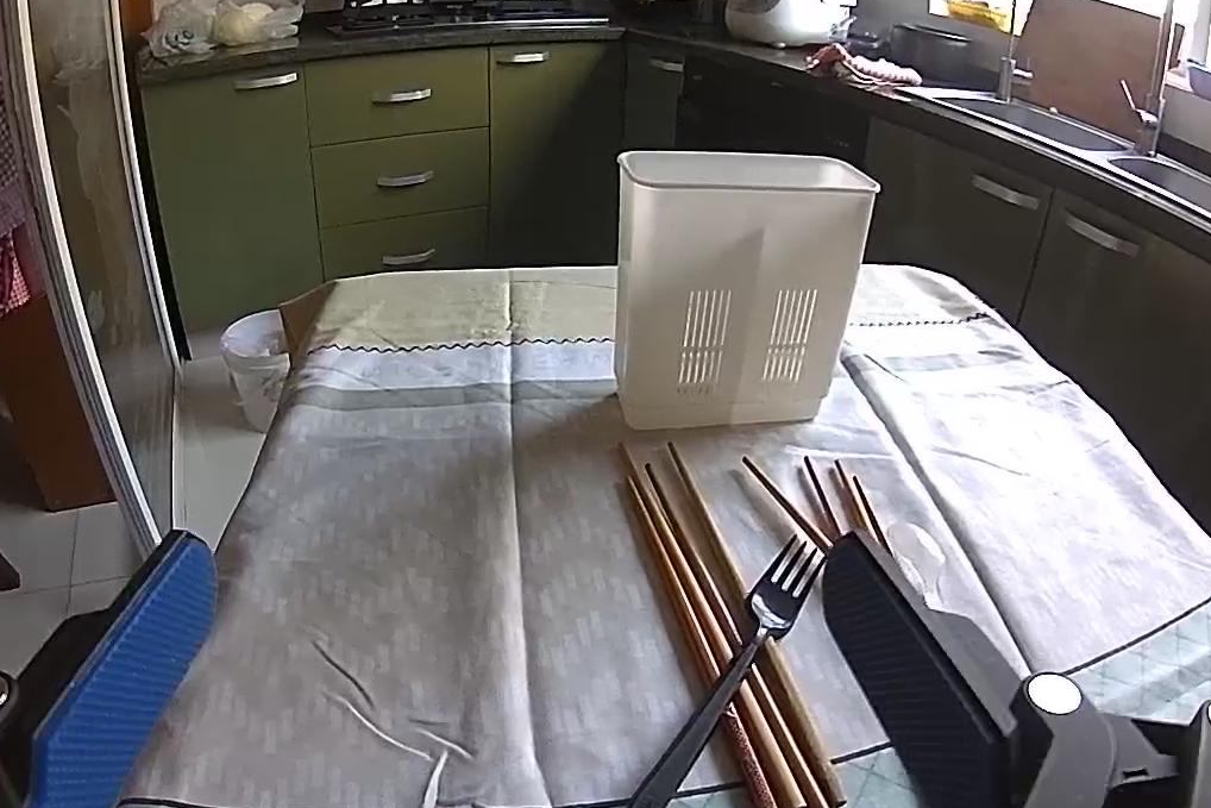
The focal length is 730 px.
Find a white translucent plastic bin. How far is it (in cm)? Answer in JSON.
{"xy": [738, 251], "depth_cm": 37.7}
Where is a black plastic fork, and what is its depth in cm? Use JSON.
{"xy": [777, 595], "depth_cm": 31.2}
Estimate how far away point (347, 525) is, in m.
0.367
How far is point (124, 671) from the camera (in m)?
0.080
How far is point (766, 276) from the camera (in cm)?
38.5
